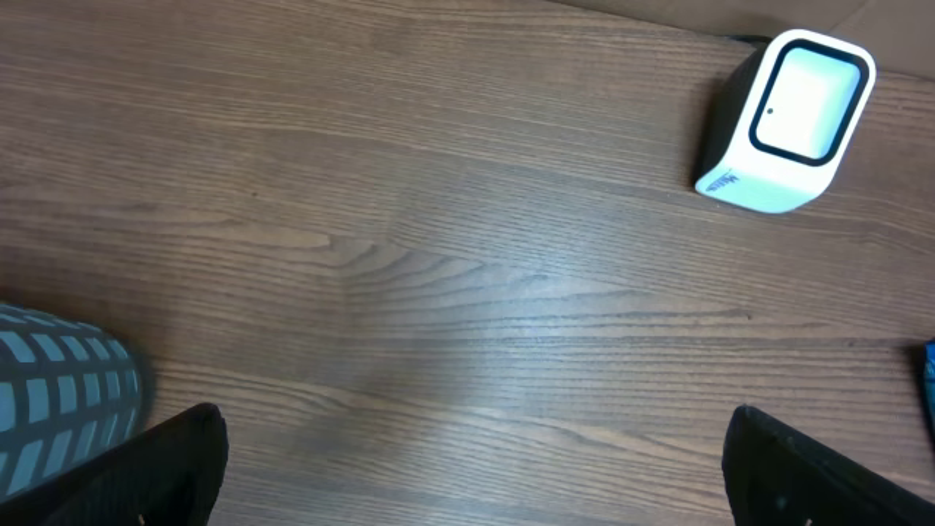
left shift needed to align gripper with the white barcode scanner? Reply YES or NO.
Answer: NO
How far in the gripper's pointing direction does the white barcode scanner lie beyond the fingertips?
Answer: 31.0 centimeters
